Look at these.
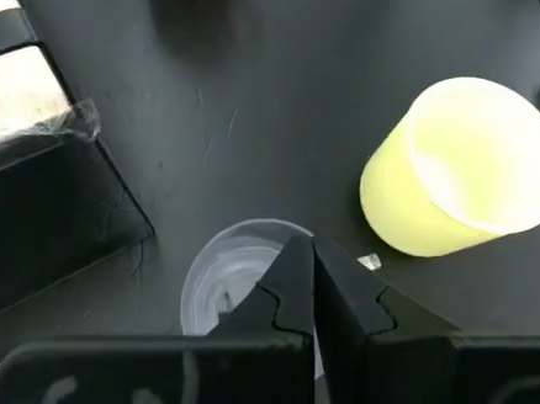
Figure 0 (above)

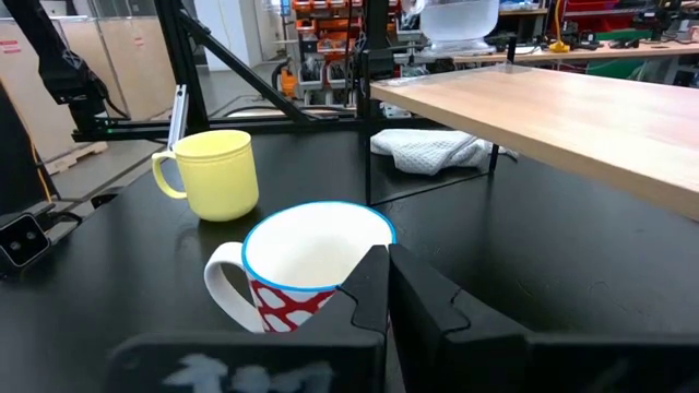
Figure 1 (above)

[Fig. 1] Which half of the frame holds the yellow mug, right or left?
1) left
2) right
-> 1) left
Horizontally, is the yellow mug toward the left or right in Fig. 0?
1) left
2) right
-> 2) right
